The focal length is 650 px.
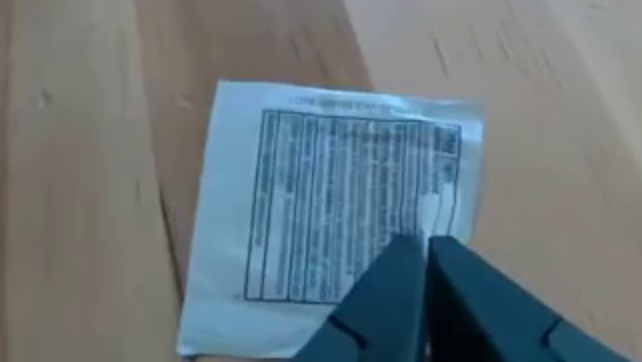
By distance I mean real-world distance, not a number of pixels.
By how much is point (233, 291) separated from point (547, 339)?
0.060 meters

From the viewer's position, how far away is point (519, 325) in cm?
7.2

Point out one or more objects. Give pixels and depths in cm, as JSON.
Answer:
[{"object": "small white packet", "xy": [341, 199], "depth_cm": 11.9}]

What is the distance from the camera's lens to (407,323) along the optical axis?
75 mm

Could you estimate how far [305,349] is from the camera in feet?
0.226

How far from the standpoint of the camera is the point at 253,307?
0.112 m

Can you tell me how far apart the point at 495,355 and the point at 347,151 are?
0.204 feet

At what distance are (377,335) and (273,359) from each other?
0.140 ft

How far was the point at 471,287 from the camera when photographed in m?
0.083

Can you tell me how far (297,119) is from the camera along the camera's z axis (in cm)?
12.4

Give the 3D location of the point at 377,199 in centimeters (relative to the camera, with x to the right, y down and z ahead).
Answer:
(1.1, 0.3, 11.9)

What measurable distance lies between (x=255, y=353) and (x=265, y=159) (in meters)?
0.035

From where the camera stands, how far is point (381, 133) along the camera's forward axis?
0.123m

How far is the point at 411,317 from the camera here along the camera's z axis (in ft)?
0.250

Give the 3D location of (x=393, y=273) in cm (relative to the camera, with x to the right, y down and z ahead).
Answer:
(1.0, 1.2, 8.9)
